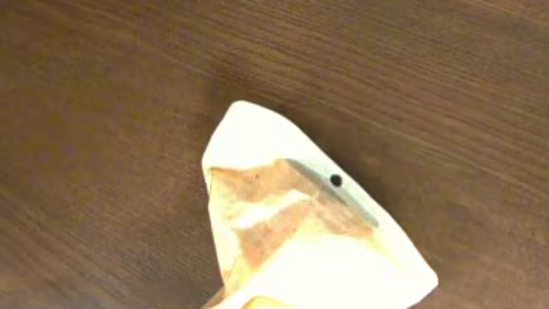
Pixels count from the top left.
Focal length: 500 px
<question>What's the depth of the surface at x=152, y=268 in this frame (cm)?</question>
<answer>31.9</answer>
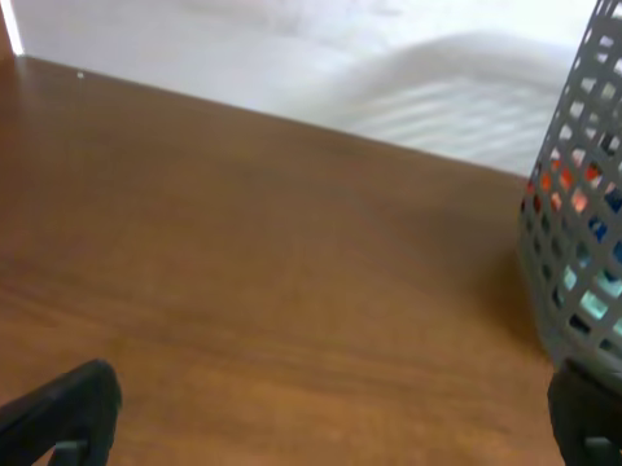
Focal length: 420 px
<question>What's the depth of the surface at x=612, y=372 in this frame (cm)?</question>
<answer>28.0</answer>
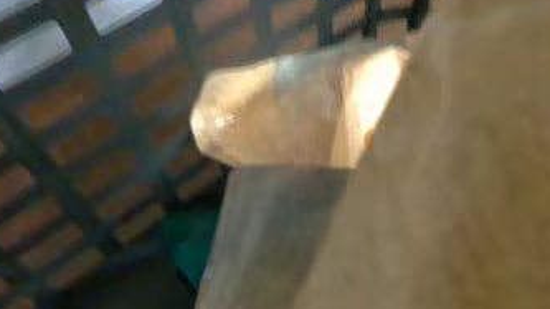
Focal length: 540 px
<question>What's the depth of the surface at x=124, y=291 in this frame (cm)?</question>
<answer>27.9</answer>
